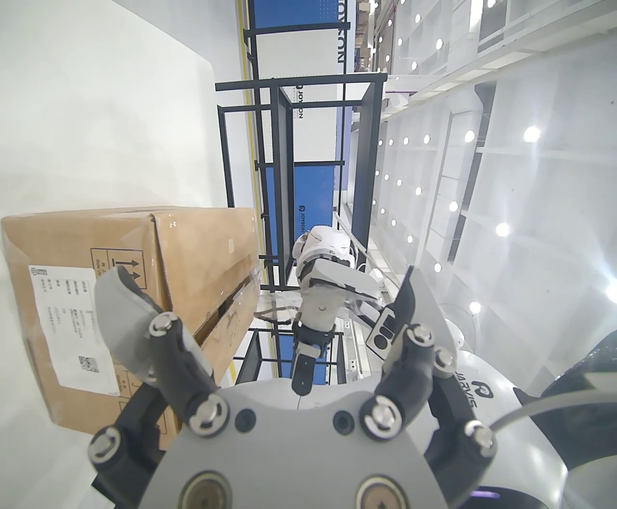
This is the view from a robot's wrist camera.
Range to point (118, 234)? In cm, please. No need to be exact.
About 18 cm.
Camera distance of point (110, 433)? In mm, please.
About 61 mm.
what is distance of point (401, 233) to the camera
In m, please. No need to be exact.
About 5.72 m.
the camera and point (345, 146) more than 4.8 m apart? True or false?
False.
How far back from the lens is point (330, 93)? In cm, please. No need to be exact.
About 268 cm.
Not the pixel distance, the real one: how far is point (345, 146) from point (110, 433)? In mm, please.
About 3292 mm.
